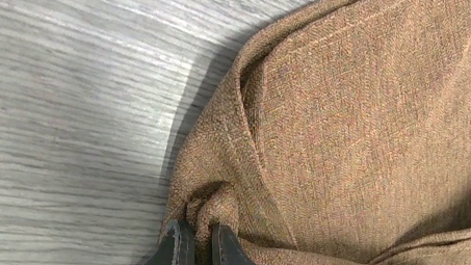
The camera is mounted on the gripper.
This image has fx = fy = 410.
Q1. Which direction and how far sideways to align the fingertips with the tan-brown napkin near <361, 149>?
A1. Right 0.072 m.

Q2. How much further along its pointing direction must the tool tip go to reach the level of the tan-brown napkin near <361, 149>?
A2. 0.048 m.

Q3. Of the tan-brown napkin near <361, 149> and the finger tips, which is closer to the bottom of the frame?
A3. The finger tips.

